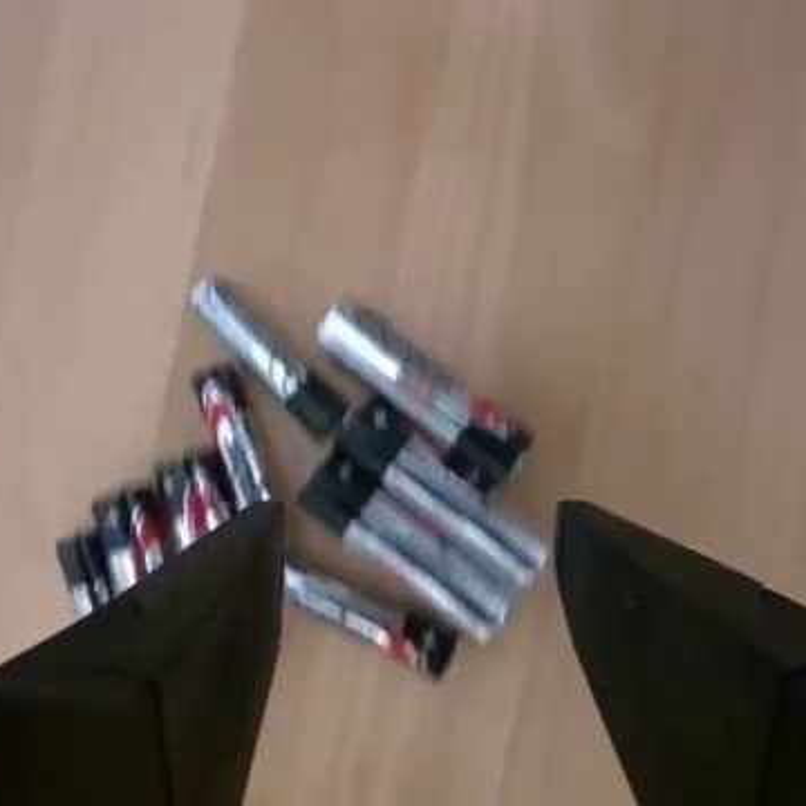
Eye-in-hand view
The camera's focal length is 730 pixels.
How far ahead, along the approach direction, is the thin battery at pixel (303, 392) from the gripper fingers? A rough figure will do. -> approximately 5 cm
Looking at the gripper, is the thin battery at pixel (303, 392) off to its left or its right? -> left
